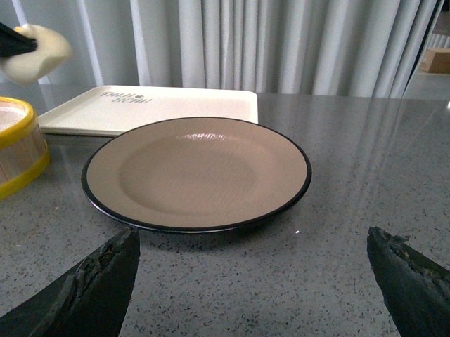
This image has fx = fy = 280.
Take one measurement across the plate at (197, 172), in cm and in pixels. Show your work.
Physical size: about 21.3 cm
Edges: (81, 175), (311, 175)
Size in pixels = 311 - 81 = 230 px
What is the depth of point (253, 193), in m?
0.292
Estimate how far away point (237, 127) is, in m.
0.370
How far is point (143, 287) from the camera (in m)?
0.212
